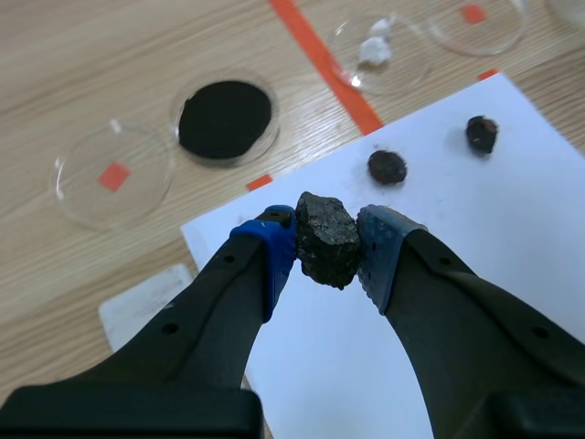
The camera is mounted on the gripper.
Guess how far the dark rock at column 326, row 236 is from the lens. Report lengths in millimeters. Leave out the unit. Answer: 136
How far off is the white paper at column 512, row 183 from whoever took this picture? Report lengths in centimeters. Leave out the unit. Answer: 27.0
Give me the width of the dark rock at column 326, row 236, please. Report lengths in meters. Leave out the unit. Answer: 0.024
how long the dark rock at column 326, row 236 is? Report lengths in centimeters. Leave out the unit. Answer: 3.5
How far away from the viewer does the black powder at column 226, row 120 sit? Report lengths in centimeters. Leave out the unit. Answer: 29.7
